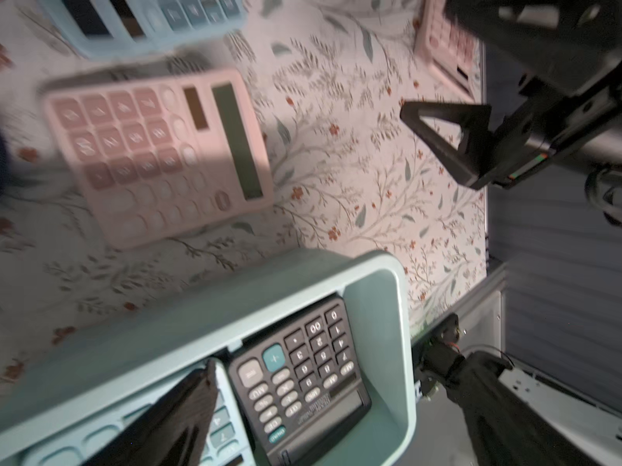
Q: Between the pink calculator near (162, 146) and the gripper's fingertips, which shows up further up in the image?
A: In the image, the pink calculator near (162, 146) appears further up.
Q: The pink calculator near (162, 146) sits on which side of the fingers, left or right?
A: Left, no doubt.
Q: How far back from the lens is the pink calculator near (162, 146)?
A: It's about 21.8 cm away.
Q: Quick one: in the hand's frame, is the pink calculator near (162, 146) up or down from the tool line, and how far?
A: A correction of 4.9 cm up.
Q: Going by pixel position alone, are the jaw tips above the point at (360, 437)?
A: Yes.
